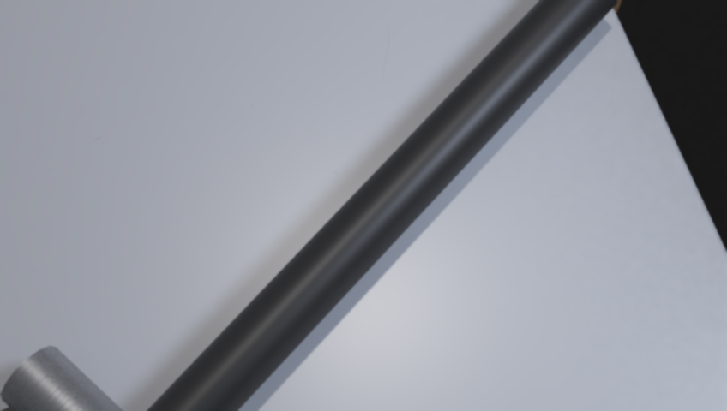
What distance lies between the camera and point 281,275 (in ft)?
1.51

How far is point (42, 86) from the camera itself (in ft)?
1.68

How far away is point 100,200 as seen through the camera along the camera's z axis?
0.49 m

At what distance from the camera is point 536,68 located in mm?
489

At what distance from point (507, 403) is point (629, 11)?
0.44 m

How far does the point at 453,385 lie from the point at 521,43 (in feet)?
0.45

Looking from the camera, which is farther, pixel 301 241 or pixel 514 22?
pixel 514 22

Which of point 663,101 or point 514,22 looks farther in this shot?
point 663,101

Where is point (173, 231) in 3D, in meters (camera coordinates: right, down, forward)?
(-0.076, 0.010, 0.491)

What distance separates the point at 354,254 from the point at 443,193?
0.06m

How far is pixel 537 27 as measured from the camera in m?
0.49

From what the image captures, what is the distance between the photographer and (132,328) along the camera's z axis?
18.77 inches

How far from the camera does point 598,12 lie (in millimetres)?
502

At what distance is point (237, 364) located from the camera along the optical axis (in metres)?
0.44

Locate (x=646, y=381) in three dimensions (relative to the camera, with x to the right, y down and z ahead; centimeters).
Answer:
(10.9, 6.8, 47.1)

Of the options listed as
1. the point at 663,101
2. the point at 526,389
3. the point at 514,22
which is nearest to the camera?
the point at 526,389

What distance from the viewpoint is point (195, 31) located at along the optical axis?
0.52 m

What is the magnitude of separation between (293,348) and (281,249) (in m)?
0.05

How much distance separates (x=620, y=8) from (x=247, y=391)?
0.50 meters

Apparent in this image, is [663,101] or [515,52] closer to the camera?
[515,52]

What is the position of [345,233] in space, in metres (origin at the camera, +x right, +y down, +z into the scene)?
(-0.007, 0.010, 0.462)

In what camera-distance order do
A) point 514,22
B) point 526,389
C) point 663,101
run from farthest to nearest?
point 663,101 > point 514,22 > point 526,389

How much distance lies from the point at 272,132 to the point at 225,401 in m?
0.12
